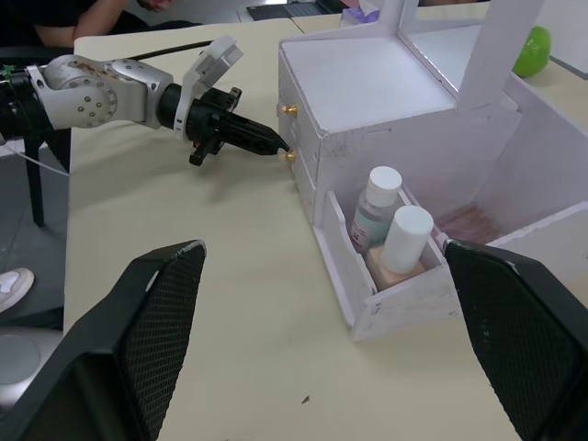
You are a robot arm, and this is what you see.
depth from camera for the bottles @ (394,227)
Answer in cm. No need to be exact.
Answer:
23cm
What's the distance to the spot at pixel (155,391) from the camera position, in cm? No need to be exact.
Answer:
7cm
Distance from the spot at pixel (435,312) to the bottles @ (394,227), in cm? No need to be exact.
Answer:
11cm
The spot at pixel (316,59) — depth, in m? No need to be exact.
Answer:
0.34m
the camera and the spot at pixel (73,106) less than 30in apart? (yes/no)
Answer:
Yes
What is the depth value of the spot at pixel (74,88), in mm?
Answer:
328mm
